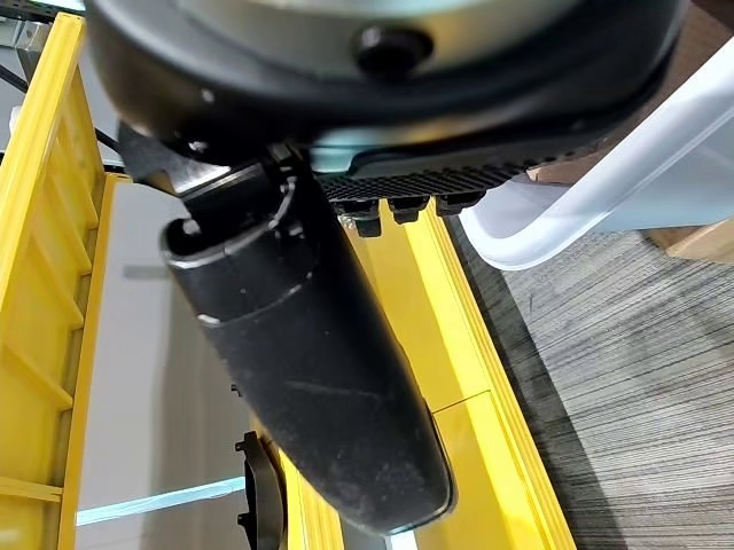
Question: Which is the more faraway one, pixel <500, 177> or pixel <14, 233>?
Answer: pixel <14, 233>

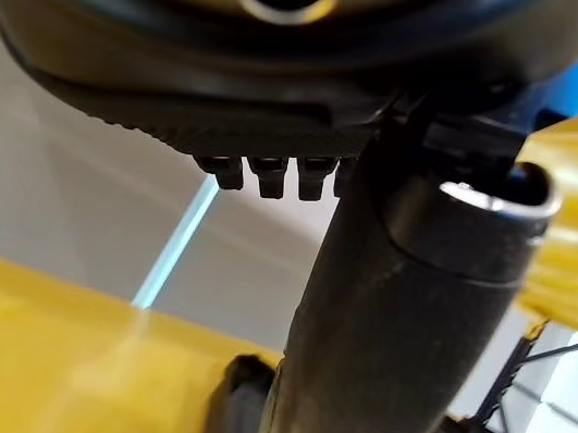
Question: Which is the more faraway one, pixel <68, 29> or pixel <443, 316>?
Answer: pixel <443, 316>

